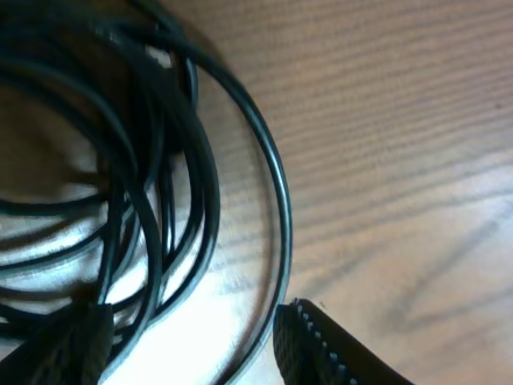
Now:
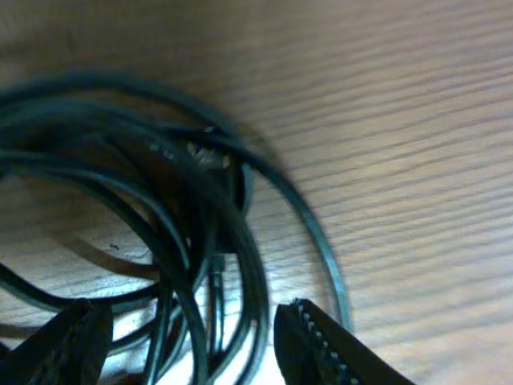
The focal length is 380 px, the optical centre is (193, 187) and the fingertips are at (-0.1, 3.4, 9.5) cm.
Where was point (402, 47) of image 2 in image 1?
out of view
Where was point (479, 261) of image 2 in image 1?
[398, 162]
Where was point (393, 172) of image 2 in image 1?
[328, 77]
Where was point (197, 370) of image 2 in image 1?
[150, 272]
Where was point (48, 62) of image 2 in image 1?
out of view
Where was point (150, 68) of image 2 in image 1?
out of view
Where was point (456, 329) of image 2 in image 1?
[377, 224]
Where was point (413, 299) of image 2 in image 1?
[343, 197]
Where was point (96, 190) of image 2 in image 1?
[39, 93]
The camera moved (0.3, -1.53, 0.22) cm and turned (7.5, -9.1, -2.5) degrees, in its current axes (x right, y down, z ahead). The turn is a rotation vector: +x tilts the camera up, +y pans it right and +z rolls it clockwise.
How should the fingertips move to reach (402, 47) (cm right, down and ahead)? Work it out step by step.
Match in image 1: out of view, so can't triangulate
Depth ≈ 13.0 cm
Right of the camera = (x - centre x) * depth / focal length = (402 - 193) * 13.0 / 380 = 7.2 cm
Down from the camera = (y - centre y) * depth / focal length = (47 - 187) * 13.0 / 380 = -4.8 cm
Offset = (right, down, depth) - fingertips = (7.2, -4.8, 13.0) - (-0.1, 3.4, 9.5) = (7.3, -8.2, 3.5) cm
Between the fingers? no
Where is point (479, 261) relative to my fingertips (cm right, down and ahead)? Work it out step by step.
Match in image 1: (398, 162)
Lens distortion: small
Corrected for the turn = (398, 162) rotated by (-7.5, 9.1, 2.5) degrees = (484, 223)
Disparity in y = 223 - 261 = -38 px
Pixels from centre = 223 - 187 = 36 px
Depth = (focal length * move down - pixels from centre * move ahead) / disparity = (380 * (-1.53) - 36 * 0.22) / (-38) = (-581.4 - 7.92) / (-38) = -589.32 / (-38) = 15.5 cm
Right of the camera ≈ 11.8 cm
Down from the camera ≈ 3.1 cm
Offset = (right, down, depth) - fingertips = (11.8, 3.1, 15.5) - (-0.1, 3.4, 9.5) = (11.9, -0.3, 6.0) cm
Between the fingers? no
